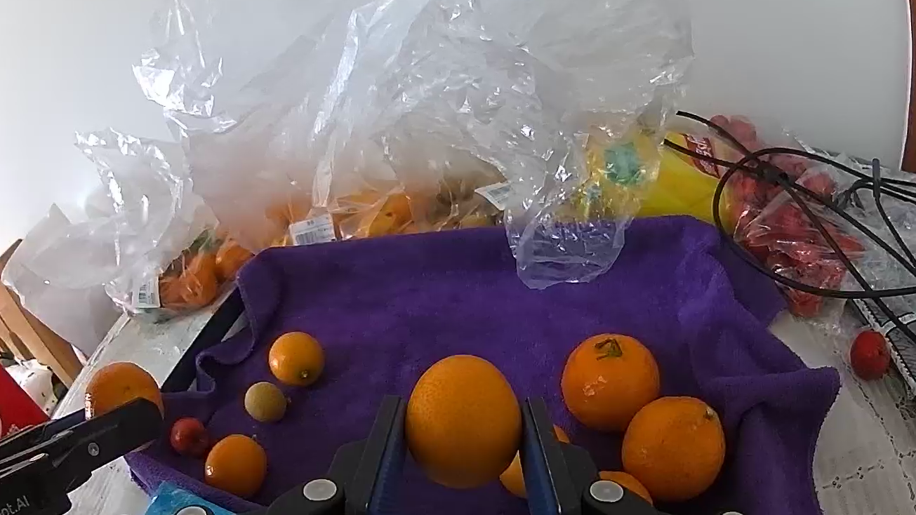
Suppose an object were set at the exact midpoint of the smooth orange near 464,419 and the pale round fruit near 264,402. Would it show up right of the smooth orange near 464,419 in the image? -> No.
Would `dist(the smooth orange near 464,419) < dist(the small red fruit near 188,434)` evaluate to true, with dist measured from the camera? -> Yes.
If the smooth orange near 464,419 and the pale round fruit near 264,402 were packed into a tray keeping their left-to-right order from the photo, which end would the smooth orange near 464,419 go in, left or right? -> Right.
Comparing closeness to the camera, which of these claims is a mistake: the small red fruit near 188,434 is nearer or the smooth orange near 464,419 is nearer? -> The small red fruit is nearer.
